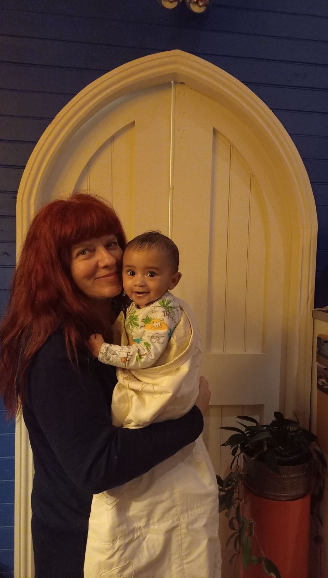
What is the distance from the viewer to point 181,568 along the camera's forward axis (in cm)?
103

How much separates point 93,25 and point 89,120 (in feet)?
1.15

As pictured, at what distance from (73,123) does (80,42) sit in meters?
0.32

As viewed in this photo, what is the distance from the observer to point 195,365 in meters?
1.06

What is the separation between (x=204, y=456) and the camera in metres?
1.13

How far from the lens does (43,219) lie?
1.00 m

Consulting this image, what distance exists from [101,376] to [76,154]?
108 centimetres

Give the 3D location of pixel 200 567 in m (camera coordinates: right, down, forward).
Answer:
(0.10, 0.74, 1.03)

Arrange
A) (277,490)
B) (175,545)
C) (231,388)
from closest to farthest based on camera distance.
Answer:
(175,545), (277,490), (231,388)

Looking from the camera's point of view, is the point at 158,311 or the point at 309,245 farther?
the point at 309,245

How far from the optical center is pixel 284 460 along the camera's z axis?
1502mm

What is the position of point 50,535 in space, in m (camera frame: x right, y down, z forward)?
(-0.30, 0.66, 1.03)

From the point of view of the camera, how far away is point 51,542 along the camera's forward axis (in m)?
1.03

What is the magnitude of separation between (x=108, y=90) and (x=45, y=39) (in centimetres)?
31

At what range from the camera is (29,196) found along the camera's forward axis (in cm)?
158

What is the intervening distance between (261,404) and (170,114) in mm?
1390

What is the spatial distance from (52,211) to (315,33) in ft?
4.70

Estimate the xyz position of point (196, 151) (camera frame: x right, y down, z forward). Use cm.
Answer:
(14, -61, 171)

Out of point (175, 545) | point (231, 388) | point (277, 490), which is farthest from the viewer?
point (231, 388)

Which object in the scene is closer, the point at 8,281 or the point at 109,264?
the point at 109,264

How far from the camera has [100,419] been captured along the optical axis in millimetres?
874

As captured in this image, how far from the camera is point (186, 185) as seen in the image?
5.64 feet
